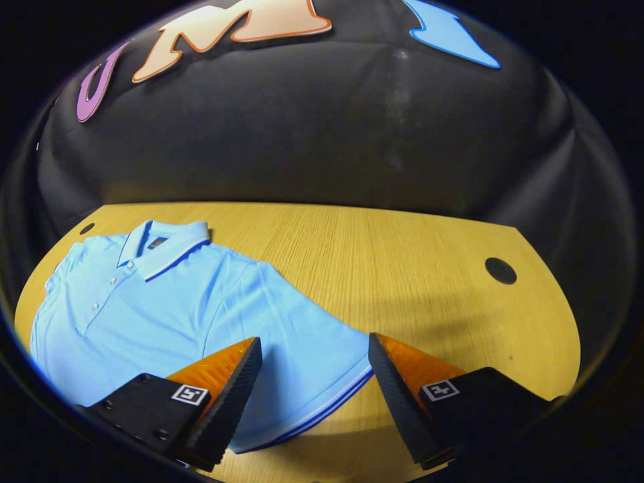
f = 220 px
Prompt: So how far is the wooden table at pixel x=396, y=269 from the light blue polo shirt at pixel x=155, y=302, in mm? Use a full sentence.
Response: The vector from the wooden table at pixel x=396, y=269 to the light blue polo shirt at pixel x=155, y=302 has a length of 265 mm.

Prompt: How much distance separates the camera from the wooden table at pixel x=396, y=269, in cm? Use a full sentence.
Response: The wooden table at pixel x=396, y=269 lies at roughly 21.7 cm from the camera.

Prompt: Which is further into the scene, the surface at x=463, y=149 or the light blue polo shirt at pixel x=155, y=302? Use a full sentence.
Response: Comparing how far the surface at x=463, y=149 and the light blue polo shirt at pixel x=155, y=302 are from the camera, the farther is the surface at x=463, y=149.

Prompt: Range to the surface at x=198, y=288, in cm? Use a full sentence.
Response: Along the camera's viewing axis, the surface at x=198, y=288 is 19.8 cm out.

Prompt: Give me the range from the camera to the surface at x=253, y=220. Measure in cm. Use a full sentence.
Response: The estimated depth of the surface at x=253, y=220 from the camera is 30.9 cm.

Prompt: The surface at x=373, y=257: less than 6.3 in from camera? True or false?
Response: False

